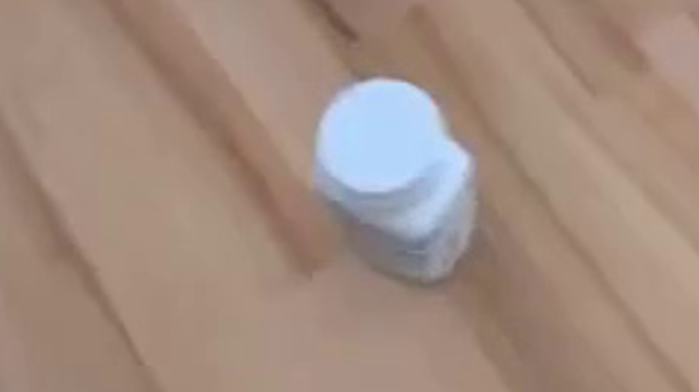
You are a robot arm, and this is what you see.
Is the white cap near (381, 125) more than 1.8 centimetres in width? Reply YES or NO. YES.
I'd like the distance from the camera to the white cap near (381, 125). It's 30 centimetres away.
